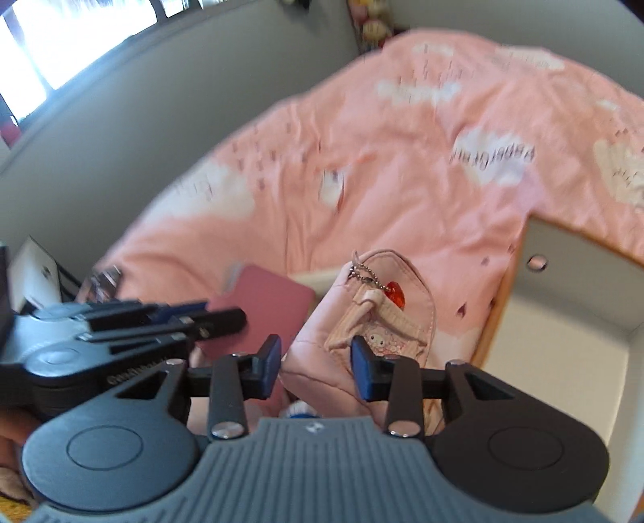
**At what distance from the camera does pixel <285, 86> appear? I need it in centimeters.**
145.7 centimeters

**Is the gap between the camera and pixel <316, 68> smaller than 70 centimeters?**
No

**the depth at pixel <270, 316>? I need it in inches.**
7.5 inches

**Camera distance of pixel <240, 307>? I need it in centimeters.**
18.4 centimeters

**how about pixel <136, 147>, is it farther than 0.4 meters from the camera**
Yes

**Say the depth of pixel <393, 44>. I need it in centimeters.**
82.3 centimeters

